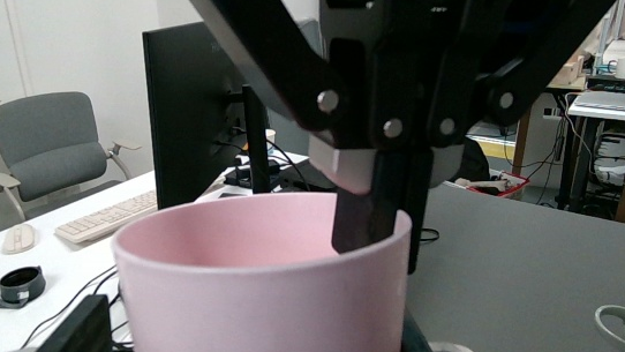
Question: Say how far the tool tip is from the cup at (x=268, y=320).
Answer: 7.8 cm.

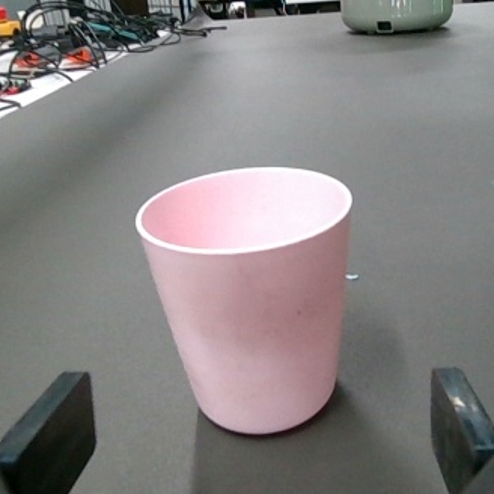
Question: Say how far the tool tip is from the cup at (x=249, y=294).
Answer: 3.5 cm.

